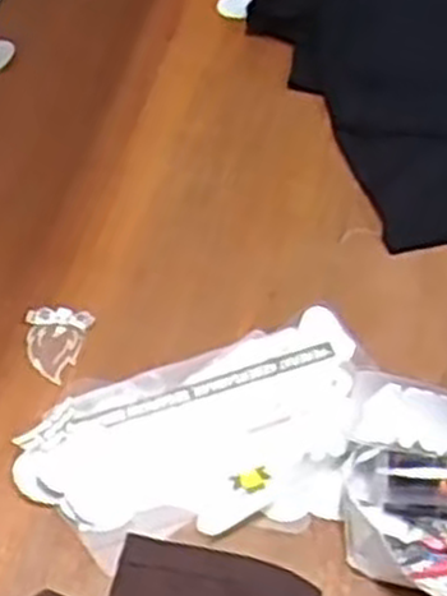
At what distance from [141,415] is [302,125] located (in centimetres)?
41.4

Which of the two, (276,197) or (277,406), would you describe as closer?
(277,406)

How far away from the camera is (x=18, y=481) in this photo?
82.0 centimetres

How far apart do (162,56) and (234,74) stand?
9.3 centimetres

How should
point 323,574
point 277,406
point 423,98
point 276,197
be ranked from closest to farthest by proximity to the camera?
1. point 323,574
2. point 277,406
3. point 276,197
4. point 423,98

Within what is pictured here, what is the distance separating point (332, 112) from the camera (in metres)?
1.109

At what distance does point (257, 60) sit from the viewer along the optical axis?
3.796 feet

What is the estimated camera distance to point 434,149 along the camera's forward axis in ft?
3.443

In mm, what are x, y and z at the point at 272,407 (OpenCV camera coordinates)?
(42, 96, 869)

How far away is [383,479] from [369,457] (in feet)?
0.069

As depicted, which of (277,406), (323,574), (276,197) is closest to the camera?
(323,574)

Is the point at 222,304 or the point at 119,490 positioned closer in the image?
the point at 119,490

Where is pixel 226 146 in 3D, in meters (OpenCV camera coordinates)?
(0.003, -0.169, 1.072)

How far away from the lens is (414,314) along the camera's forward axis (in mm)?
943

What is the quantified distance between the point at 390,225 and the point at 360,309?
0.126 metres

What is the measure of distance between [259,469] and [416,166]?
39.3 cm

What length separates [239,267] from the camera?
3.121 ft

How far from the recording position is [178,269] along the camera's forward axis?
37.22 inches

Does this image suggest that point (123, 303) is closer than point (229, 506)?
No

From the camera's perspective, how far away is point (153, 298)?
0.943 metres

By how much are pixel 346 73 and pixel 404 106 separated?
76 mm

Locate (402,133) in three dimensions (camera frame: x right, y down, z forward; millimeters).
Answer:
(200, -185, 1093)

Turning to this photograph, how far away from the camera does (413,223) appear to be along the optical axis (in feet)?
3.331
